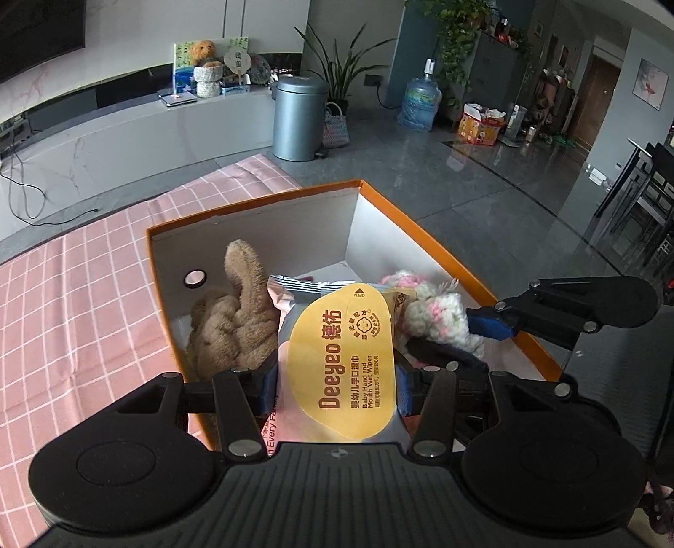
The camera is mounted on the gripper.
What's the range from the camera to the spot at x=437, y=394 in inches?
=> Approx. 3.2 in
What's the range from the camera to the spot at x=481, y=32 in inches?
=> Approx. 63.7 in
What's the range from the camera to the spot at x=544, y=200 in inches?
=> Approx. 67.4 in
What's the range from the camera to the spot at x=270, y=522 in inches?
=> Approx. 1.7 in
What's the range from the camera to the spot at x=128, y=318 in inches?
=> Approx. 10.6 in
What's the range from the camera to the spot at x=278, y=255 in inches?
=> Approx. 11.9 in
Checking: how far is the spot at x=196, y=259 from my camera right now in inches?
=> Approx. 9.6 in
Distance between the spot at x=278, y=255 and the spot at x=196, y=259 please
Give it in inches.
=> Approx. 3.3 in
